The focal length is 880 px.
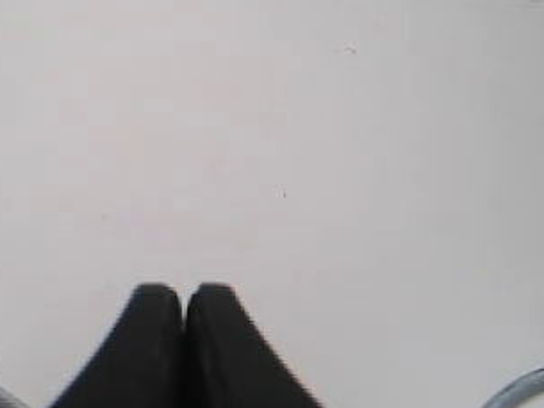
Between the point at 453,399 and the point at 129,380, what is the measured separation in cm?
28.8

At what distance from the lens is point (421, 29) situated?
2.003ft

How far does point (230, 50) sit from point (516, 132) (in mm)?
179

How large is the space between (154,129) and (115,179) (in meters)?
0.050

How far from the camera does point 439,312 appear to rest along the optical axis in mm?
395

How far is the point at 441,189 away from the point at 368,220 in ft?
0.163

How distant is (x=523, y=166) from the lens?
491 mm

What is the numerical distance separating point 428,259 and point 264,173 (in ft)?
0.310

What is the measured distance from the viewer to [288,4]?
2.055ft

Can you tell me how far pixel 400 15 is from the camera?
2.061ft

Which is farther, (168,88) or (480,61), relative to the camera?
(480,61)

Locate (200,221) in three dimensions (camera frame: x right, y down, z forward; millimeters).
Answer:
(-34, 9, 425)

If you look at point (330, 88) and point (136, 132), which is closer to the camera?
point (136, 132)

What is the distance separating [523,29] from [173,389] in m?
0.576

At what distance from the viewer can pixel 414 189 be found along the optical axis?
46.3 centimetres

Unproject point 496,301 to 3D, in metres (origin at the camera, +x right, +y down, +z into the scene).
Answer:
(0.097, 0.042, 0.404)

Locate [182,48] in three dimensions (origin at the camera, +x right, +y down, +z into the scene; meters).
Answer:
(-0.057, -0.100, 0.560)

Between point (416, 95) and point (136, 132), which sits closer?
point (136, 132)

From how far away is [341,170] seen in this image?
47.1 cm

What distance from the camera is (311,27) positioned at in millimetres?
601

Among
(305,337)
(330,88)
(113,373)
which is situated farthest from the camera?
(330,88)

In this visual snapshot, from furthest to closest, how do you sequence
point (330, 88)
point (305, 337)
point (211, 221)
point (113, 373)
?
point (330, 88)
point (211, 221)
point (305, 337)
point (113, 373)

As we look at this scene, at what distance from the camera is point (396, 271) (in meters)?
0.413
